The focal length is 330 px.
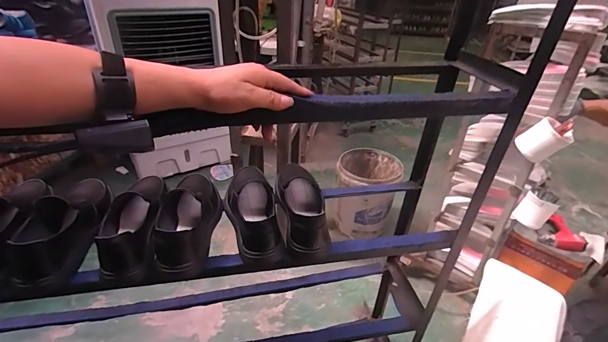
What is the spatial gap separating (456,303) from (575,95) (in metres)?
0.858

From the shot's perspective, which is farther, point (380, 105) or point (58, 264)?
point (58, 264)

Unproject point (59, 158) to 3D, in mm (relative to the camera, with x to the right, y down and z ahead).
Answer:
(-1331, -70, 1790)

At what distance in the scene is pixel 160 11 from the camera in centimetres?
159.4

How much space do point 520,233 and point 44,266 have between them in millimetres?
1417

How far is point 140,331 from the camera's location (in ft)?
3.939

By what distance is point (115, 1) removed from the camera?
4.812 ft

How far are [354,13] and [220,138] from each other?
1.394 meters

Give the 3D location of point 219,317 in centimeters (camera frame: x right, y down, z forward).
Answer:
(-32.3, 55.8, 125.1)

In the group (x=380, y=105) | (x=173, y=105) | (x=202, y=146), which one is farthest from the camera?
(x=202, y=146)

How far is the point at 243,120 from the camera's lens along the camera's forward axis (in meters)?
0.430

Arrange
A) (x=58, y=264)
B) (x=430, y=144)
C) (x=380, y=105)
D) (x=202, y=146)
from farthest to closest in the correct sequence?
(x=202, y=146)
(x=430, y=144)
(x=58, y=264)
(x=380, y=105)

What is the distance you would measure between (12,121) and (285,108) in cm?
28.0

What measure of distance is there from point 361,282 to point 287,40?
101.4 centimetres

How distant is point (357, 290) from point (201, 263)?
972 millimetres

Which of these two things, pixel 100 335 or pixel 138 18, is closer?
pixel 100 335

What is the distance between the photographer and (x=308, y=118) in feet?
1.476

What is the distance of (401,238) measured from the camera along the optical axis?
0.645 meters

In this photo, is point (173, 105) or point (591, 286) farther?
point (591, 286)

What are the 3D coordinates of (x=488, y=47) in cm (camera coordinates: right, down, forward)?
(53.9, -36.0, 96.1)

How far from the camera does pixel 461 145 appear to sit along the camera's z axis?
113.3 cm

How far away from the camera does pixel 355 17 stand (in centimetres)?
244.5

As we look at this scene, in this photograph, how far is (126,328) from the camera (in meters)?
1.209
